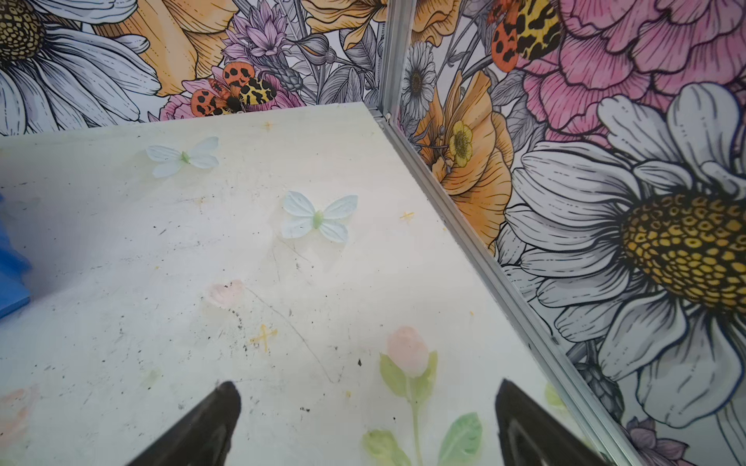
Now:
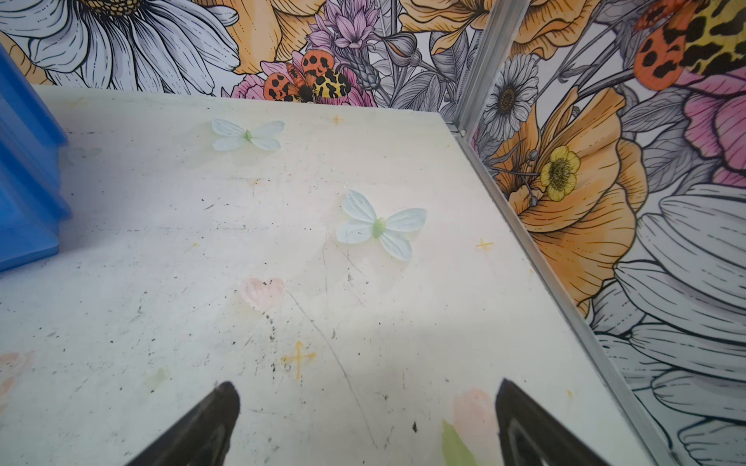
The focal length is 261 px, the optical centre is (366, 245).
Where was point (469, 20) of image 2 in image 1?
[370, 15]
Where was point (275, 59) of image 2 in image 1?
[196, 77]
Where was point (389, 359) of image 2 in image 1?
[336, 320]
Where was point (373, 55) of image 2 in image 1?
[290, 58]
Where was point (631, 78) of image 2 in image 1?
[491, 62]
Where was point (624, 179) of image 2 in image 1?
[499, 143]
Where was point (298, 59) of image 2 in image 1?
[219, 73]
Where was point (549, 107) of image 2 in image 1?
[445, 88]
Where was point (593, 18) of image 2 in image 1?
[461, 12]
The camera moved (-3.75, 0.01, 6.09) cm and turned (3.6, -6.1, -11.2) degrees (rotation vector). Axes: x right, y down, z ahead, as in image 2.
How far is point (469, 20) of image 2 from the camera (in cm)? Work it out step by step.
Match in image 1: (370, 15)
Lens distortion: small, but non-square pixels can throw off triangulation
Estimated depth ≈ 43.9 cm
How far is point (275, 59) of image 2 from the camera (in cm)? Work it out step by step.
Match in image 1: (196, 77)
Lens distortion: small, but non-square pixels can throw off triangulation
Estimated depth ≈ 44.2 cm
